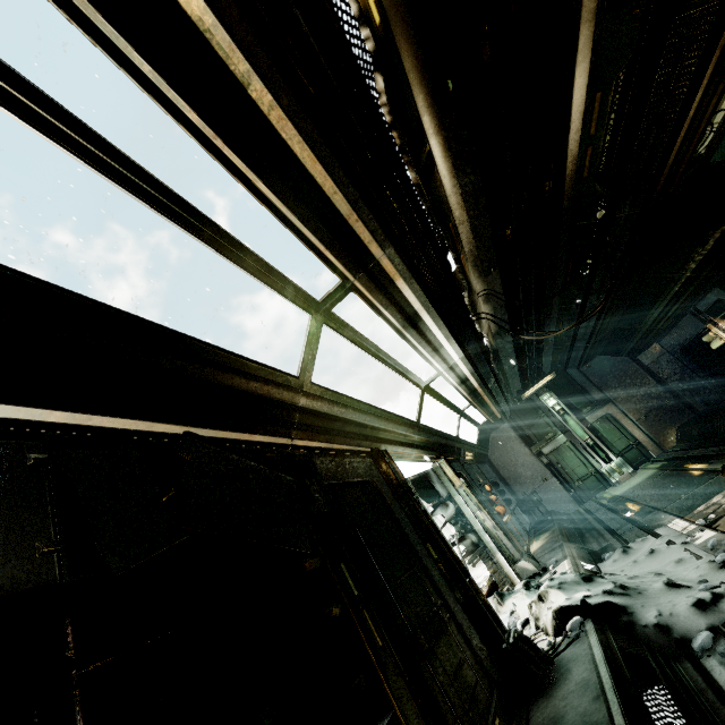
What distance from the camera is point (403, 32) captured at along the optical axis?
258 centimetres

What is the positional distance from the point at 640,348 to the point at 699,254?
6.78m

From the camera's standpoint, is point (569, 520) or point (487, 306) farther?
point (569, 520)

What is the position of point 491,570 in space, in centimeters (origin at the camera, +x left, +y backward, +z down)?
(-252, -712, 408)

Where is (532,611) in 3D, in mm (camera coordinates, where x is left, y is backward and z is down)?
(-2221, -4723, 3239)

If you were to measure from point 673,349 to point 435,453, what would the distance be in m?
11.8

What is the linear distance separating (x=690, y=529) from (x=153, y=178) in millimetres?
8034

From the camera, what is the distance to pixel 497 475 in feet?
50.3

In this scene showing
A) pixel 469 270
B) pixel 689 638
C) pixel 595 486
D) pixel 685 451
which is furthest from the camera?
pixel 595 486

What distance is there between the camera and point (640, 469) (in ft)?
43.1

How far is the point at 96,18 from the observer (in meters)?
1.38

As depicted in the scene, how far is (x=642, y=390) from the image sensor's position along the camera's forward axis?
1397cm

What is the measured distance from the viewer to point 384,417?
5.00m

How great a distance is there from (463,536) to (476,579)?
612 cm

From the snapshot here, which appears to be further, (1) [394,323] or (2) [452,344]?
(2) [452,344]

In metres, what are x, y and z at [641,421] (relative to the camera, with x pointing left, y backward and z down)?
(-10.58, -13.73, 2.25)

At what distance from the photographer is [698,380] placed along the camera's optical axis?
13344 mm

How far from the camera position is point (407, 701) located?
2240 mm

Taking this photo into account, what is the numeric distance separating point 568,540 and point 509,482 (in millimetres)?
7006

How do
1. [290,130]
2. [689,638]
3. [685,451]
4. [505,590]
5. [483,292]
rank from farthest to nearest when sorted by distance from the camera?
[685,451]
[505,590]
[483,292]
[689,638]
[290,130]

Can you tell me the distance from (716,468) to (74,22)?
436 inches

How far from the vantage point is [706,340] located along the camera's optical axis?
11.6m
